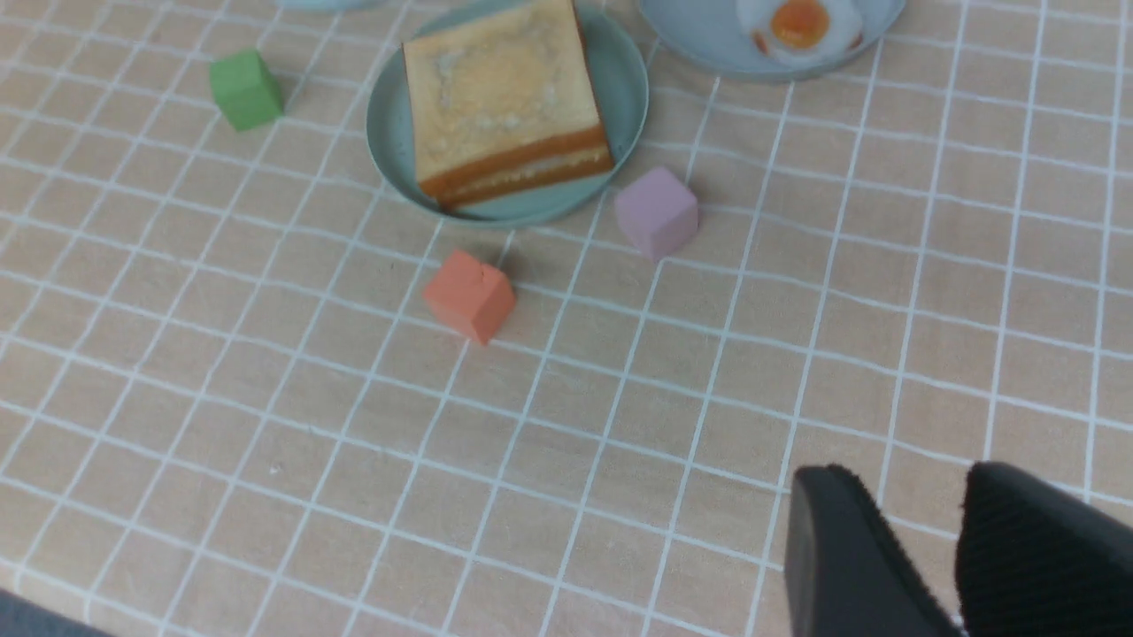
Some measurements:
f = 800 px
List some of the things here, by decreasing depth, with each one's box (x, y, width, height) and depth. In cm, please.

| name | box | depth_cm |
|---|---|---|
| teal plate | [366, 0, 283, 228] | 54.0 |
| green cube | [209, 49, 74, 82] | 53.8 |
| bread slice | [404, 0, 210, 209] | 49.1 |
| purple cube | [615, 166, 84, 97] | 45.8 |
| orange cube | [423, 249, 93, 96] | 44.9 |

